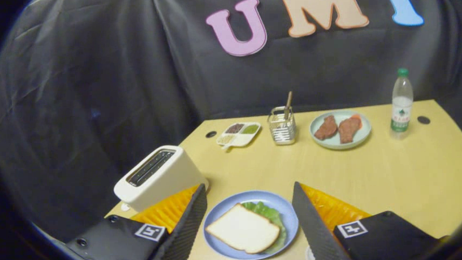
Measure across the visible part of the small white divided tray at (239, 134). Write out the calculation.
Actual size ≈ 17.1 cm
Opposite edges: (217, 138), (258, 132)
Size in the image = sqrt((258 - 217)^2 + (138 - 132)^2) = 41 px
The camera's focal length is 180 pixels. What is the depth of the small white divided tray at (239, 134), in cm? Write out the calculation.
Distance from the camera = focal length * actual size / size in the image = 180 * 17.1 / 41 = 75.1 cm
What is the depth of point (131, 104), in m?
0.818
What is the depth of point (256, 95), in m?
0.931
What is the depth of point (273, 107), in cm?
93.6
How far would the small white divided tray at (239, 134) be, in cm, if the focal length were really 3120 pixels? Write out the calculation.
Distance from the camera = focal length * actual size / size in the image = 3120 * 17.1 / 41 = 1301.3 cm
